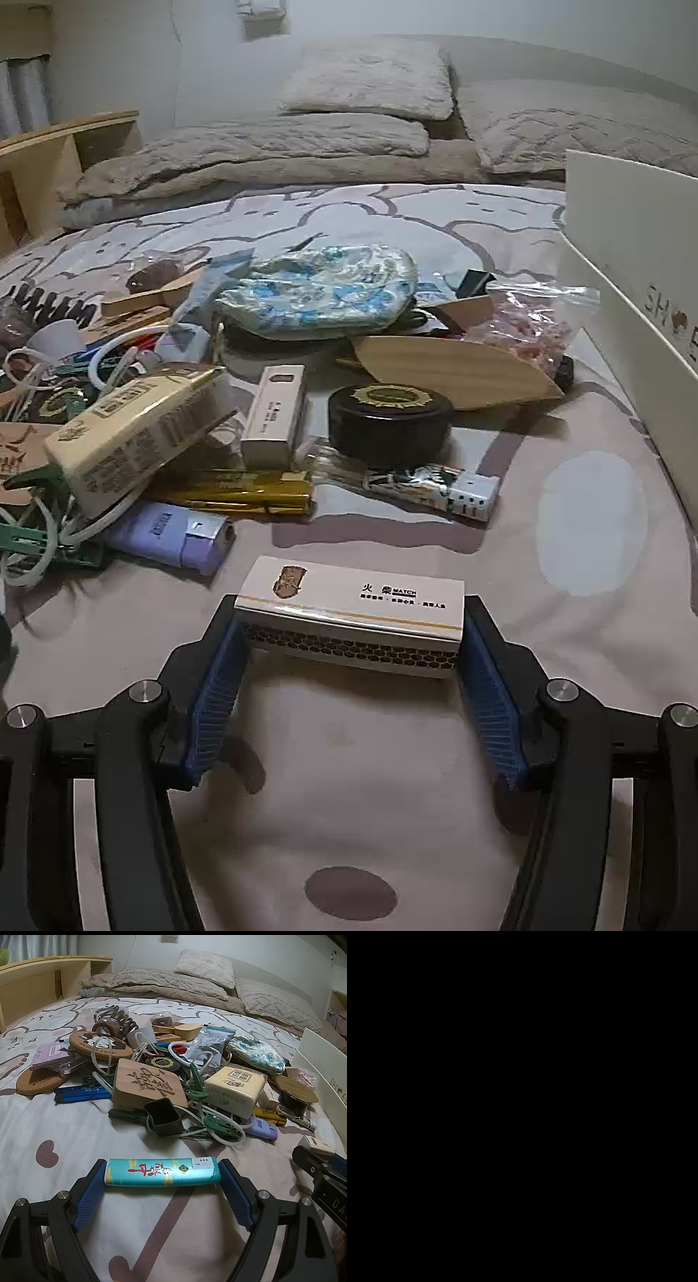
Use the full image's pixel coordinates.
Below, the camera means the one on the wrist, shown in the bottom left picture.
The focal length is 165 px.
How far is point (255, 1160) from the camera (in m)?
0.131
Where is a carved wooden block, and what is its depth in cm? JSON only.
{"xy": [148, 1083], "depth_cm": 15.8}
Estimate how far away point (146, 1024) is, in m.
0.388
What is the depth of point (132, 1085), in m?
0.143
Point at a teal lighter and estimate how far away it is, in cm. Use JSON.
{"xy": [162, 1171], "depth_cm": 10.6}
